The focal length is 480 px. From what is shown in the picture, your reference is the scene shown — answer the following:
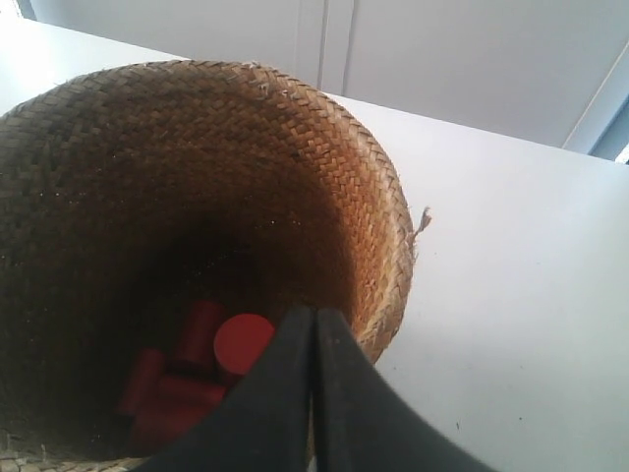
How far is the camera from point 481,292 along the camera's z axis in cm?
51.8

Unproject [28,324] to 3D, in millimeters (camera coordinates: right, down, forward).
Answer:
(-187, 71, 320)

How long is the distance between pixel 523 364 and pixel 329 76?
745 millimetres

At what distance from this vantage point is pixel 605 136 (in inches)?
41.91

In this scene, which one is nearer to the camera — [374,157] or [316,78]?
[374,157]

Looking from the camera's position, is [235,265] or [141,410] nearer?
[141,410]

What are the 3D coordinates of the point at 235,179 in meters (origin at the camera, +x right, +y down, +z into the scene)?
(-0.065, -0.031, 0.404)

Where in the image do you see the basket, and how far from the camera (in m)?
(296, 167), 0.368 m

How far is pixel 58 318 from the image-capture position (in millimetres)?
352

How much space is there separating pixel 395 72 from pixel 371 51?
6.8cm

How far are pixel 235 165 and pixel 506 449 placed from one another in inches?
13.15

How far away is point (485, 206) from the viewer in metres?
0.598

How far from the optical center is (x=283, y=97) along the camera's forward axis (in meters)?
0.330

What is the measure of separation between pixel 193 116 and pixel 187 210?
0.339 feet

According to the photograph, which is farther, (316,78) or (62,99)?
(316,78)

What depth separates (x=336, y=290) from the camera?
0.388 meters

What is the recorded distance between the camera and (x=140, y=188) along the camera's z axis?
387mm

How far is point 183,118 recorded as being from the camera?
358mm
